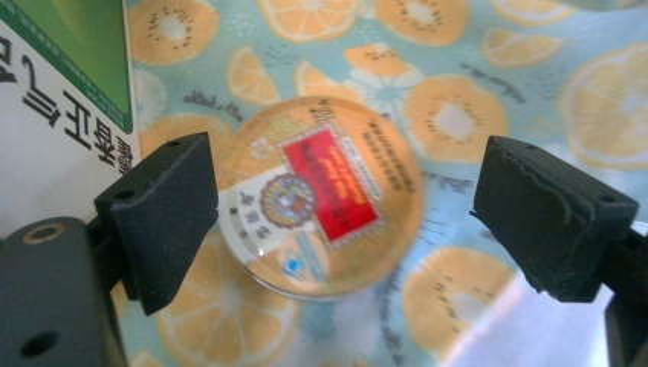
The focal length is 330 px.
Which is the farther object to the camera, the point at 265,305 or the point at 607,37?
the point at 607,37

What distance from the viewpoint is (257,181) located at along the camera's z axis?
0.364 feet

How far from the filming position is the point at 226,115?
142 mm

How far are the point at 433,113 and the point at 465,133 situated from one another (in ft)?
0.05

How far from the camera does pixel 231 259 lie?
0.12m

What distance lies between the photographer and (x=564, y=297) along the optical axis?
0.211ft

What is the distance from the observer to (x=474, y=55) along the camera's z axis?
0.16 meters

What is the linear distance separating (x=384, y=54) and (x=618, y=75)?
9.8 centimetres

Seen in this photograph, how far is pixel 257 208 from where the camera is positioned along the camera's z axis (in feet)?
0.35

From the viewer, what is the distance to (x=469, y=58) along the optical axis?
157 millimetres

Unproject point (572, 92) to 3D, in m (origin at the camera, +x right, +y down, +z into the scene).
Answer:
(0.107, -0.040, 0.142)

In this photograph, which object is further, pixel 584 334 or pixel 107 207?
pixel 584 334

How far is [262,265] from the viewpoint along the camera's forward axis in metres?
0.10

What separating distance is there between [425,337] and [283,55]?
13.1 cm

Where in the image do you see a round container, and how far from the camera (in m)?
(320,202), 0.110 m

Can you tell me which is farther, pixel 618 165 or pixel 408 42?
pixel 408 42

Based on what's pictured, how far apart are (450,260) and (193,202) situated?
0.306 ft

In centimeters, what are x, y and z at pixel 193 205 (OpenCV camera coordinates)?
(-3.1, 0.5, 8.0)
